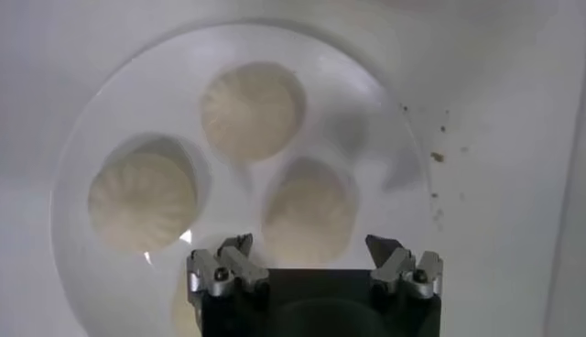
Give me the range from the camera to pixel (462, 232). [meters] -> It's roughly 0.300 m from the lens.
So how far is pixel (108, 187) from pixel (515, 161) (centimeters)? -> 37.6 cm or so.
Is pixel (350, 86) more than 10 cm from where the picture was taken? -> Yes.
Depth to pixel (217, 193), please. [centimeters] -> The depth is 27.1 cm.
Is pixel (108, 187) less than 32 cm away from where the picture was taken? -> Yes.
